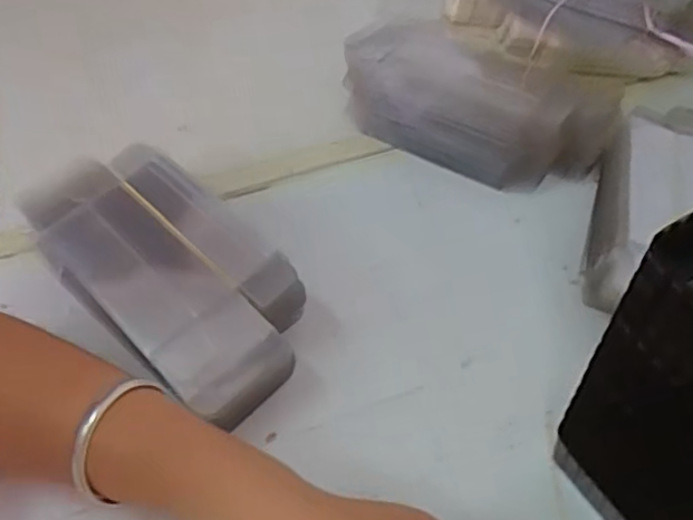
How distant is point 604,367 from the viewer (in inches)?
10.20

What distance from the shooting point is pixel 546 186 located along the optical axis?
1.511 feet

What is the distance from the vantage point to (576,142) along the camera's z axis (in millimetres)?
456

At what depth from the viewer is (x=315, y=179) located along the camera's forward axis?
0.470 meters

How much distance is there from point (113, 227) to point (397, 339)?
0.591 feet

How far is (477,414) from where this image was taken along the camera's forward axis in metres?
0.348

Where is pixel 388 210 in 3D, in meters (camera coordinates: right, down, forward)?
(0.029, -0.034, 0.445)

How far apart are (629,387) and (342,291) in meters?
0.192

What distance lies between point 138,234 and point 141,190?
0.038m

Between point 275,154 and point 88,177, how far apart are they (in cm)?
14.0

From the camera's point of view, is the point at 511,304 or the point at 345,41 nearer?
the point at 511,304

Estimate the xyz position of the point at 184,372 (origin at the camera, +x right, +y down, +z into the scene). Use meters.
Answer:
(-0.082, 0.057, 0.328)

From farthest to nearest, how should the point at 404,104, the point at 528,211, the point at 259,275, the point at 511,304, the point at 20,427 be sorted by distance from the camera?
the point at 404,104 → the point at 528,211 → the point at 511,304 → the point at 259,275 → the point at 20,427

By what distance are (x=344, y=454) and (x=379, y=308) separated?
0.096 m

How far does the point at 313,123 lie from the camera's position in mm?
509

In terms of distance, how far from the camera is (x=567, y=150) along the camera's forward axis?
1.502 feet

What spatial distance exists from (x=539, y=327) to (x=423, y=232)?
0.325ft

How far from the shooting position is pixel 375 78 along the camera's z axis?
486 mm

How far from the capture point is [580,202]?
0.448 meters

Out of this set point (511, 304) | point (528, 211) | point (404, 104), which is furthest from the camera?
point (404, 104)

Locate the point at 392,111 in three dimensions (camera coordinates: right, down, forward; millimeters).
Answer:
(34, -111, 489)

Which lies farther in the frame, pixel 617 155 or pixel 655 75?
pixel 655 75

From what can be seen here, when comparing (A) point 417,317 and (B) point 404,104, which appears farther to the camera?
(B) point 404,104
